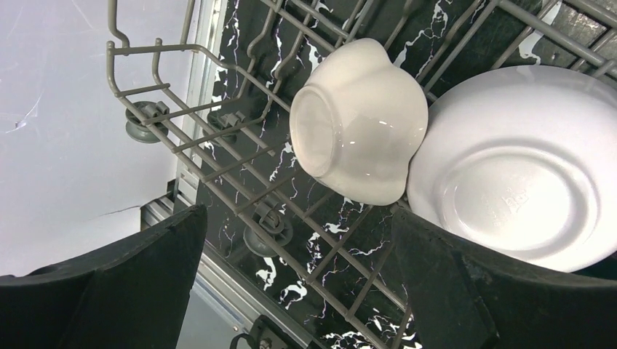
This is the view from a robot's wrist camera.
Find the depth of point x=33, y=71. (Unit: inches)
9.4 inches
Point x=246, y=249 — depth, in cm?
35.8 centimetres
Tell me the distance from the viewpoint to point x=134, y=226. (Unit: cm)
45.6 centimetres
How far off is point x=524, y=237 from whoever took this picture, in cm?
13.6 centimetres
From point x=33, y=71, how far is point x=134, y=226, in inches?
10.6 inches
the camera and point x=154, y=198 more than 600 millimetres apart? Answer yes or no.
no
